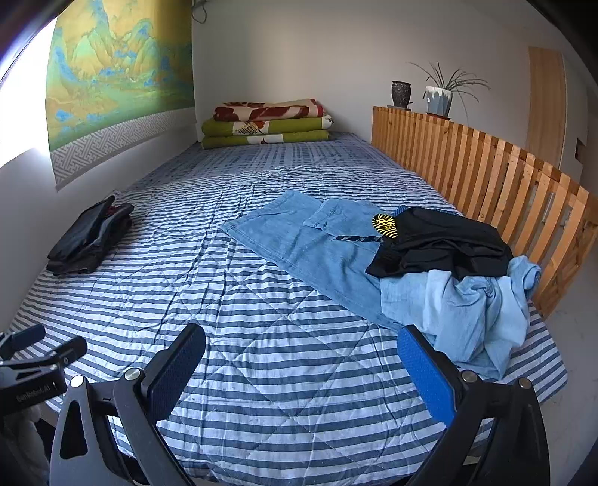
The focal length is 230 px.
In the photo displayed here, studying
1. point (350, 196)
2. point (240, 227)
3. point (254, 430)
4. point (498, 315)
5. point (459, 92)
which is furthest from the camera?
point (459, 92)

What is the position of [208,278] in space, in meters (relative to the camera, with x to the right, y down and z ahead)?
(-0.165, 0.031, 0.388)

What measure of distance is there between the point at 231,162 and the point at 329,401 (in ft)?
3.587

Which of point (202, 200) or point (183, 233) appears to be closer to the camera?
point (183, 233)

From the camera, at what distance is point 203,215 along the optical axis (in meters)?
0.577

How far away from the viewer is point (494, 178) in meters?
0.413

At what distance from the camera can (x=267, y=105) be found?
134.8 cm

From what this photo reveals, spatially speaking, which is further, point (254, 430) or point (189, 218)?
point (189, 218)

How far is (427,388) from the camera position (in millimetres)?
75

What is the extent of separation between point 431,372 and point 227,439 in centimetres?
22.8

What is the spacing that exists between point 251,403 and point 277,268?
0.230 metres

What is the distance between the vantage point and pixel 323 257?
417 millimetres

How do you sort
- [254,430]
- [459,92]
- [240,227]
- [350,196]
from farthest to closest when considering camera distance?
[459,92] > [350,196] > [240,227] > [254,430]

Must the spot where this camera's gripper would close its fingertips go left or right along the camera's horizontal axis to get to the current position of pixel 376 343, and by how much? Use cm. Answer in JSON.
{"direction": "right", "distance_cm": 9.6}

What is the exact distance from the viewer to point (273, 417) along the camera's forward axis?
213mm

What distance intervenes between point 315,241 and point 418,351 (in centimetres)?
37.4

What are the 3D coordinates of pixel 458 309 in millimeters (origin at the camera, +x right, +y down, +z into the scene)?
(205, 64, 253)

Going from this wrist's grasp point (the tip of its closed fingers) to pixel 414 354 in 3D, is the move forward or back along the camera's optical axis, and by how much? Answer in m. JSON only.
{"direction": "back", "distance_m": 0.037}

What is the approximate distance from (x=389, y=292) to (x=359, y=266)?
83 mm

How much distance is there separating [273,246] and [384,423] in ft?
1.157

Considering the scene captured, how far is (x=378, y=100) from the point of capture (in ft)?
5.051

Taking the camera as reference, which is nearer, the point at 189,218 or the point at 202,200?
the point at 189,218

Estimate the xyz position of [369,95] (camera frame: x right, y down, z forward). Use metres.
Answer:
(0.558, -1.366, 1.521)

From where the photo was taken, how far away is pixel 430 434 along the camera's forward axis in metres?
0.176

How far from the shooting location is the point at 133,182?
96.0cm

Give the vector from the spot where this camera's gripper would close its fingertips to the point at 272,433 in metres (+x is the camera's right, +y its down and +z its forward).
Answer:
(-0.033, 0.147, 0.068)

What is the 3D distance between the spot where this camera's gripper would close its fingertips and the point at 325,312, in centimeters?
20.5
